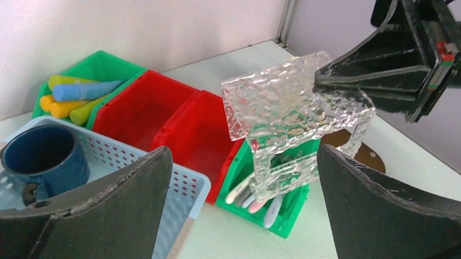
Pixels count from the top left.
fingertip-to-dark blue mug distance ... 422 mm
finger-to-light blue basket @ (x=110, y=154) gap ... 357 mm
